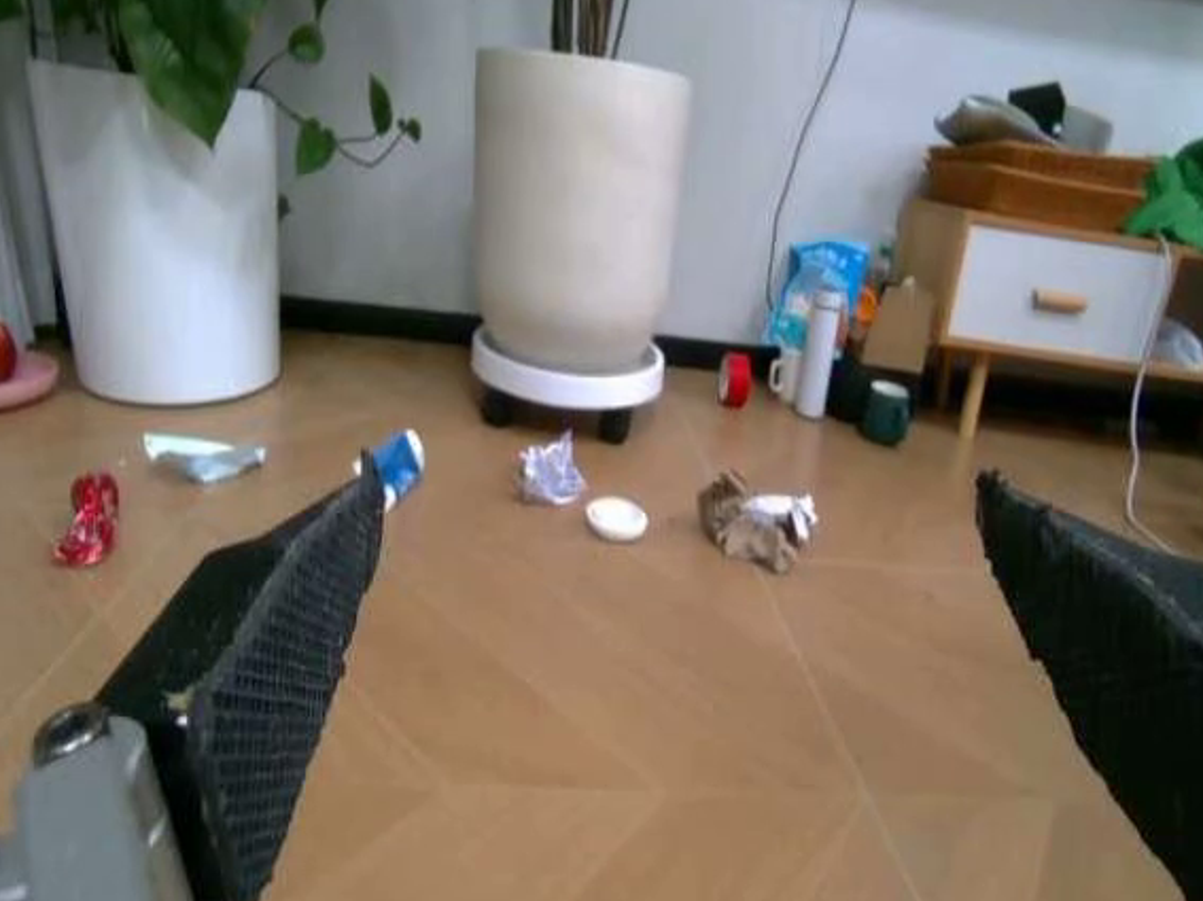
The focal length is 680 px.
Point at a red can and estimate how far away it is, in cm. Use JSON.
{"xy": [90, 516], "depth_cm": 83.1}
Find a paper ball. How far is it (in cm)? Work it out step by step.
Pixel: (552, 469)
Edge pixels: (520, 479), (575, 465)
Apparent size = √((575 - 520)² + (479 - 465)²) = 57 px
Actual size ≈ 9.4 cm
Distance from the camera = focal length · actual size / apparent size = 680 · 9.4 / 57 = 112.1 cm
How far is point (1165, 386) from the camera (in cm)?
191.7
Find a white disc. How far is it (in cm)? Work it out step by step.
Pixel: (616, 520)
Edge pixels: (584, 518), (648, 518)
Apparent size = 648 - 584 = 64 px
Actual size ≈ 9.8 cm
Distance from the camera = focal length · actual size / apparent size = 680 · 9.8 / 64 = 104.1 cm
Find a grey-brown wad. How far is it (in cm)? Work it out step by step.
Pixel: (754, 520)
Edge pixels: (698, 504), (809, 539)
Apparent size = √((809 - 698)² + (539 - 504)²) = 116 px
Actual size ≈ 17.8 cm
Distance from the camera = focal length · actual size / apparent size = 680 · 17.8 / 116 = 104.3 cm
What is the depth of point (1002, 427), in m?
1.717
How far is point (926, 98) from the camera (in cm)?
168.3
